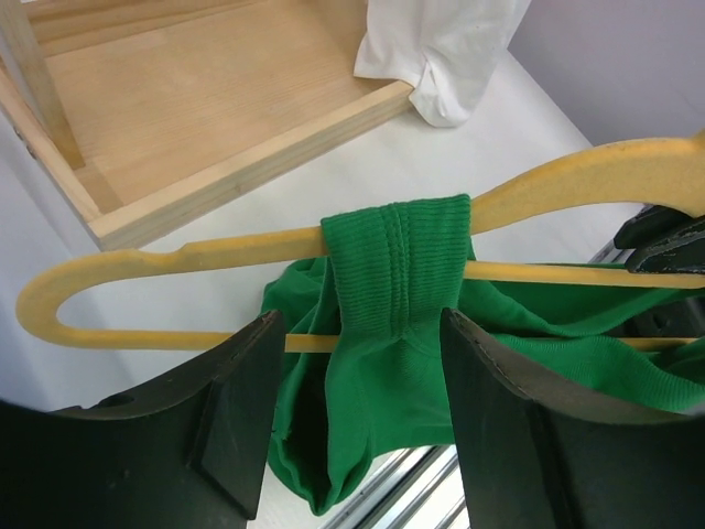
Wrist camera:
Prompt: Is the separation between point 358,287 and the camera under 6 cm?
[a] No [b] Yes
Response: [a] No

Prompt: Report the depth value at point 291,79.
[a] 34 cm [b] 77 cm [c] 51 cm [d] 116 cm
Response: [c] 51 cm

Prompt: How far does the camera sit from point 415,33?
[a] 51 cm [b] 32 cm
Response: [a] 51 cm

